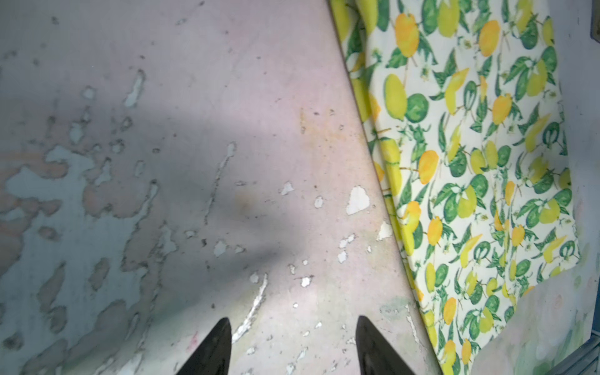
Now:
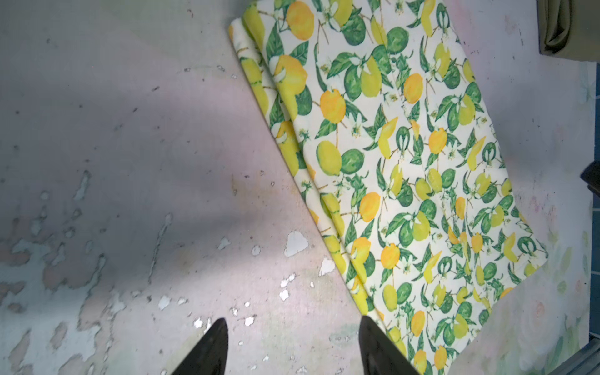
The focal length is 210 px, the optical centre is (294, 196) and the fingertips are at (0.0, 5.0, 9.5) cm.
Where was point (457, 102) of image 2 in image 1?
[531, 67]
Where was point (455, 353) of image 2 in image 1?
[478, 349]
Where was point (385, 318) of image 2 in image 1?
[423, 298]
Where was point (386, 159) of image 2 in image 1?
[450, 115]
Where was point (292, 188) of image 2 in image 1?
[359, 136]
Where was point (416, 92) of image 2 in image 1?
[491, 44]
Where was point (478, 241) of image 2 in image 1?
[519, 234]
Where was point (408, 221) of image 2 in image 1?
[455, 194]
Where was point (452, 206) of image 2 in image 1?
[503, 189]
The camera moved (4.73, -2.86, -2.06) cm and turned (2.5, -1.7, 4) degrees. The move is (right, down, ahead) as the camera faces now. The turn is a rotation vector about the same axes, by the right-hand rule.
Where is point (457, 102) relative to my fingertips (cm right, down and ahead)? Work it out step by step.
In image 1: (531, 67)
Lens distortion: small
Corrected for the turn = (531, 67) rotated by (-2.5, 1.7, -4) degrees = (529, 59)
Shift in x = 529 - 457 = 72 px
Pixels from centre = 529 - 294 = 235 px
Depth = (focal length · move right - pixels from centre · move ahead) / shift = (210 · 4.73 - 235 · (-2.06)) / 72 = (993.3 - (-484.1)) / 72 = 1477.4 / 72 = 20.5 cm
Right of the camera ≈ 15.9 cm
Down from the camera ≈ -8.6 cm
Offset = (right, down, depth) - fingertips = (15.9, -8.6, 20.5) - (0.0, 5.0, 9.5) = (15.9, -13.6, 11.0) cm
Would closing now pinch that exact spot? no
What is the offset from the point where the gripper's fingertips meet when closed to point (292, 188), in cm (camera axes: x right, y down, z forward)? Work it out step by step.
In image 1: (359, 136)
Lens distortion: small
Corrected for the turn = (359, 136) rotated by (-2.5, 1.7, -4) degrees = (361, 141)
Shift in x = 361 - 292 = 69 px
Pixels from centre = 361 - 294 = 67 px
Depth = (focal length · move right - pixels from centre · move ahead) / shift = (210 · 4.73 - 67 · (-2.06)) / 69 = (993.3 - (-138.02)) / 69 = 1131.32 / 69 = 16.4 cm
Right of the camera = (x - centre x) · depth / focal length = (292 - 294) · 16.4 / 210 = -0.2 cm
Down from the camera = (y - centre y) · depth / focal length = (188 - 196) · 16.4 / 210 = -0.6 cm
Offset = (right, down, depth) - fingertips = (-0.2, -0.6, 16.4) - (0.0, 5.0, 9.5) = (-0.2, -5.6, 6.9) cm
Would closing now pinch that exact spot? no
